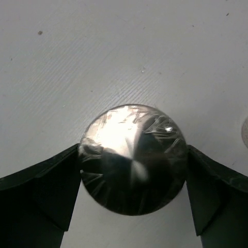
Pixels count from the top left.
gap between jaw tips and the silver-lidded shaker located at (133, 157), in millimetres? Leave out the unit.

29

